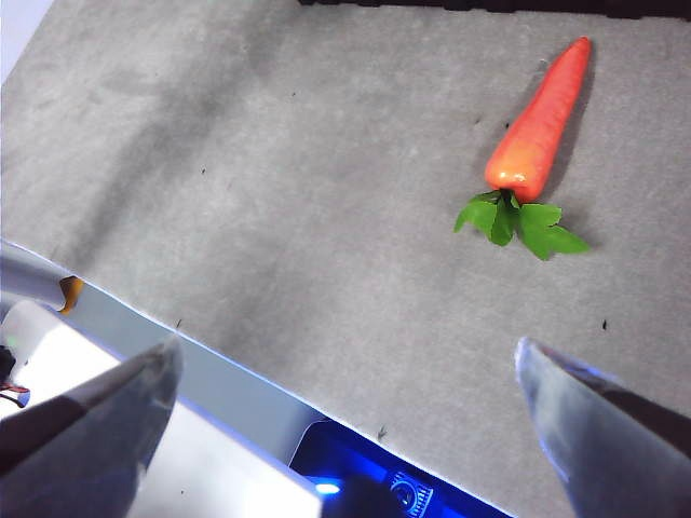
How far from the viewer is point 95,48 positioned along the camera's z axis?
0.67m

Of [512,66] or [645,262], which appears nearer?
[645,262]

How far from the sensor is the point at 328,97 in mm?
463

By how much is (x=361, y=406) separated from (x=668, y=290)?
0.705 feet

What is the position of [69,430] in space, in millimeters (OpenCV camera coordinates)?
(-49, 30, 84)

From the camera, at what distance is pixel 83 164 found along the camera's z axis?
1.935 ft

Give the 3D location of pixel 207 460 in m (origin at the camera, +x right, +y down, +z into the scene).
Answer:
(-0.117, 0.163, 0.392)

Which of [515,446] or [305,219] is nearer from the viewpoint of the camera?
[515,446]

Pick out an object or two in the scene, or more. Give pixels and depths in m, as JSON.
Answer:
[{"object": "carrot", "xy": [540, 120], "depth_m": 0.335}]

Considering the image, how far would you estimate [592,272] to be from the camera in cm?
32.0

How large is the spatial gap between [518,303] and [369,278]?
4.48 inches

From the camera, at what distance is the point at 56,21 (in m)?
0.74

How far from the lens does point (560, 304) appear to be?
0.32 meters

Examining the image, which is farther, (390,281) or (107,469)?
(390,281)

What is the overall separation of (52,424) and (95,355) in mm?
455

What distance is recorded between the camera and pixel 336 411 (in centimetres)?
36.3

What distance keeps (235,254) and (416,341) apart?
19.2 cm

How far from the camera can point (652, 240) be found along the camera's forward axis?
0.31 meters
